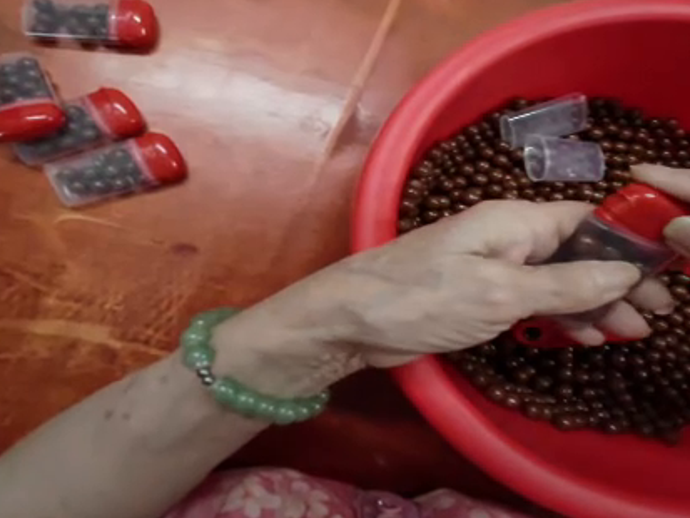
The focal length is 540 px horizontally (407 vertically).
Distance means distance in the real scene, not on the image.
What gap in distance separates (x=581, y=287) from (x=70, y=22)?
1.098 feet

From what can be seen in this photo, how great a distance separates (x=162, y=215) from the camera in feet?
1.056

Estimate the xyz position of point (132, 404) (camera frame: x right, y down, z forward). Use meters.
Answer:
(-0.076, 0.066, 0.212)

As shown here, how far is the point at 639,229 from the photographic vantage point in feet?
0.566

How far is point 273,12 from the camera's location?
32.2 cm

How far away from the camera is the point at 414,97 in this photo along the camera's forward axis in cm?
22.3

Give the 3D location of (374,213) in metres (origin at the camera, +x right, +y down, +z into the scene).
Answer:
(0.012, -0.027, 0.224)

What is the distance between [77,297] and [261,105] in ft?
0.597

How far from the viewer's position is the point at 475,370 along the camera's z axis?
0.301 metres

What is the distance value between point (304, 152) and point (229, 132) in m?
0.049

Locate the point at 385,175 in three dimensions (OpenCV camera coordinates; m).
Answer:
(0.017, -0.048, 0.225)

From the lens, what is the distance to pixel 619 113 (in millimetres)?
337

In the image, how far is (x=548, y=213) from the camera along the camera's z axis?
0.173m

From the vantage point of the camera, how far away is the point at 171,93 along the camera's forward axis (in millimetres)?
317

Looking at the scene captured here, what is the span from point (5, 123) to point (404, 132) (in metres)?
0.217

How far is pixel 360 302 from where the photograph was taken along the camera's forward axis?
161 mm
